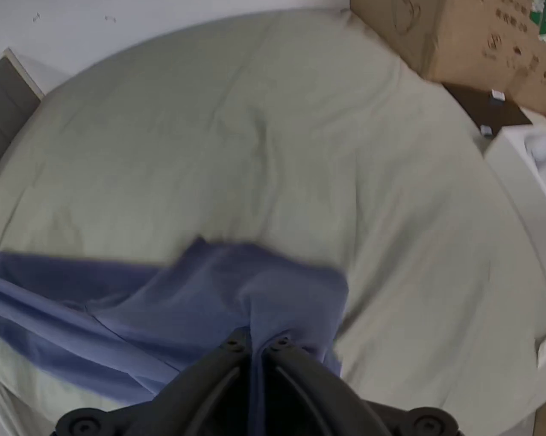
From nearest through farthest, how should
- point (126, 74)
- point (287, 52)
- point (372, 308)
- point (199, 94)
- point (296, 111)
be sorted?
point (372, 308)
point (296, 111)
point (199, 94)
point (287, 52)
point (126, 74)

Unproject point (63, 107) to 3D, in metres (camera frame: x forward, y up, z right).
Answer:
(0.556, 0.390, -0.692)

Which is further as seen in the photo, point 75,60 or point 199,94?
point 75,60

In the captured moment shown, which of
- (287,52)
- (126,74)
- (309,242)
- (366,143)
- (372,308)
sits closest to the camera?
(372,308)

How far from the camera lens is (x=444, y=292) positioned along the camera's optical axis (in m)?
0.208

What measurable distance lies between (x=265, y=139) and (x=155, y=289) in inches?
9.33

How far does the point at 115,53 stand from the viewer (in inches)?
28.92

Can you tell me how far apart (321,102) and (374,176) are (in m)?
0.163

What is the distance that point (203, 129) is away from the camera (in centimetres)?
35.4

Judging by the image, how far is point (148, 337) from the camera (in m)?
0.185

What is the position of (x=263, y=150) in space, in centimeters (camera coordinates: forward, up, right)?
(31.6, 9.0, -1.1)

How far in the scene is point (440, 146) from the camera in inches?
11.88

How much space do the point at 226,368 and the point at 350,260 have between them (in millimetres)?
191

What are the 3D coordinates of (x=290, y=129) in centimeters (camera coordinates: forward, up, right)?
(33.1, 12.5, 2.6)

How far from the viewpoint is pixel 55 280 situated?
0.794ft

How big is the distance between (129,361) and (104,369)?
50mm

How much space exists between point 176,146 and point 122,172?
0.322ft

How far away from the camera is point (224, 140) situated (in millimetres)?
335

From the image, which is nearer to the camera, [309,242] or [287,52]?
[309,242]

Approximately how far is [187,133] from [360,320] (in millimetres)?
349

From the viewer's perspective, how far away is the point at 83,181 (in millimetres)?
339

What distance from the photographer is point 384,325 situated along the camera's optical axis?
0.658 feet
